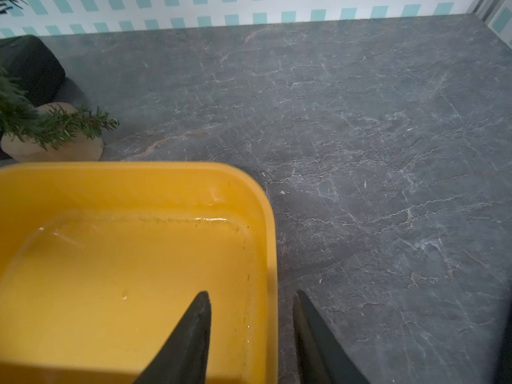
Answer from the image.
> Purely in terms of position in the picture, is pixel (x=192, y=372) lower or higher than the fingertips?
lower
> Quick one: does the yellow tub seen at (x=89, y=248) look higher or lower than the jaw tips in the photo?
higher
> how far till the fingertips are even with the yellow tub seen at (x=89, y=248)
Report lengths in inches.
~3.6 in
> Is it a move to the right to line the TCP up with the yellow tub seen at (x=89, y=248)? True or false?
false
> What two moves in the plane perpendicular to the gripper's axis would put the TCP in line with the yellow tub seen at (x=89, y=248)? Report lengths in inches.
left by 6.1 in; down by 2.0 in
